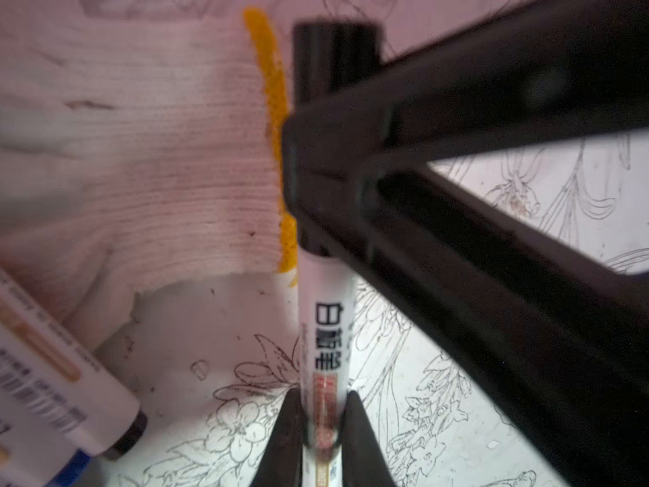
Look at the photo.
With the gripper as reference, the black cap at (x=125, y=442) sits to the left.
